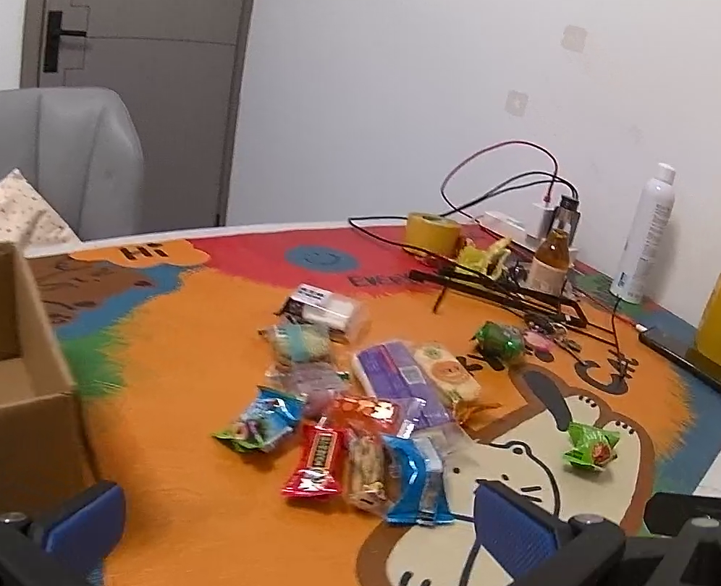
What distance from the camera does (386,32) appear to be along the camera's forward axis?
138.0 cm

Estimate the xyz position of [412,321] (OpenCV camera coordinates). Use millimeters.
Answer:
(55, 30, 569)

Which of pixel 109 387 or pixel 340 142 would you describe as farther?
pixel 340 142

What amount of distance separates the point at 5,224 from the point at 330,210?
97.9 centimetres

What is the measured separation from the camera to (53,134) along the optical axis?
1.006 metres

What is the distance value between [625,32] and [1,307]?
1.069m

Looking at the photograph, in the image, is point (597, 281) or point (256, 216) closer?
point (597, 281)

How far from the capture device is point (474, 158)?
1204 millimetres

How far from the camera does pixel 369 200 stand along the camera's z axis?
4.969ft

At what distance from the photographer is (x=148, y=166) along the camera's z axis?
1.996 meters

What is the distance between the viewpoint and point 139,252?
609 mm

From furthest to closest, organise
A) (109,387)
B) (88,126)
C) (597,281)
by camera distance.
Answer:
(88,126) → (597,281) → (109,387)

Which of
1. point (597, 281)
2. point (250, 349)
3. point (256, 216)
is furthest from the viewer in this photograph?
point (256, 216)

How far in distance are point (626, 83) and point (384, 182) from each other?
0.734 m

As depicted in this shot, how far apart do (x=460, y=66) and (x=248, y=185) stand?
113.2 cm

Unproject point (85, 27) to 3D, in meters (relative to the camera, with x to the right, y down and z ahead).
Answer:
(-0.949, -1.000, 1.602)

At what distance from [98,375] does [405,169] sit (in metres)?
1.134

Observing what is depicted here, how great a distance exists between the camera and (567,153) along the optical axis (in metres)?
1.013

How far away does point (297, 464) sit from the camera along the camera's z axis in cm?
33.4

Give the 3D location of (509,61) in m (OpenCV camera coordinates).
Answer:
(0.337, -0.516, 1.088)

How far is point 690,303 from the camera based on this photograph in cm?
83.1

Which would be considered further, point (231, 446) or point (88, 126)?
point (88, 126)

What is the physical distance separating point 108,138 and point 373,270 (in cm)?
71.4
